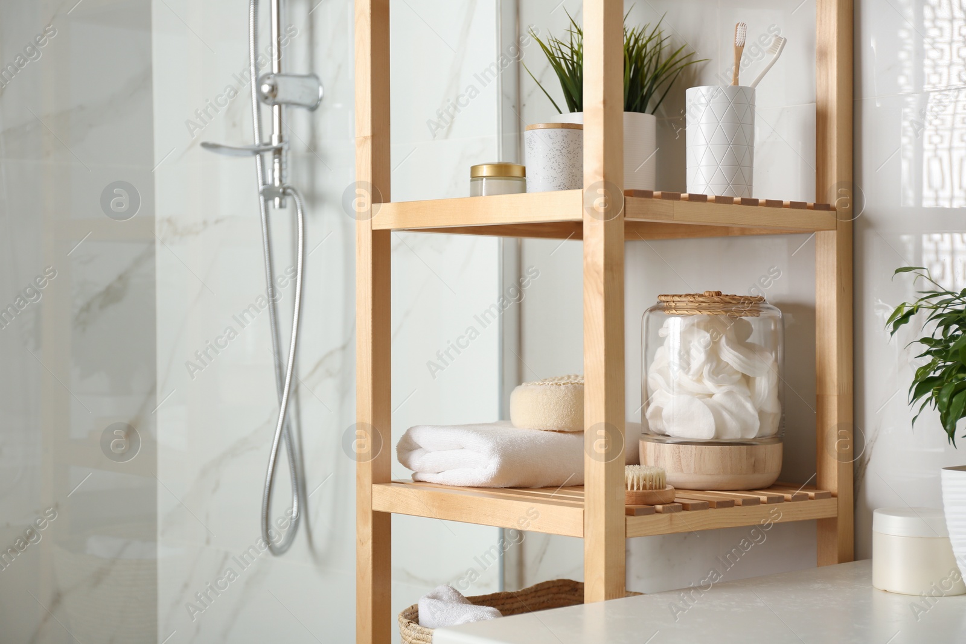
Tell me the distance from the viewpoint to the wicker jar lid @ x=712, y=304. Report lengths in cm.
160.2 centimeters.
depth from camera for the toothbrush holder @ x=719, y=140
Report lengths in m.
1.632 meters.
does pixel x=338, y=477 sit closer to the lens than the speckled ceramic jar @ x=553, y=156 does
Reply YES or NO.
NO.
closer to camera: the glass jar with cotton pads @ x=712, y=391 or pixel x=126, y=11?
The glass jar with cotton pads @ x=712, y=391.
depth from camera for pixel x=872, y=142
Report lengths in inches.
64.9 inches.
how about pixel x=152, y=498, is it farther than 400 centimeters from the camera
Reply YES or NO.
NO.
